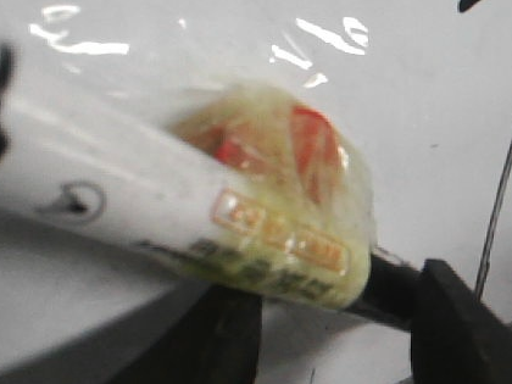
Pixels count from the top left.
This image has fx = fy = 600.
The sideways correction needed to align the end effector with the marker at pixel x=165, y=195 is 2 centimetres to the left.
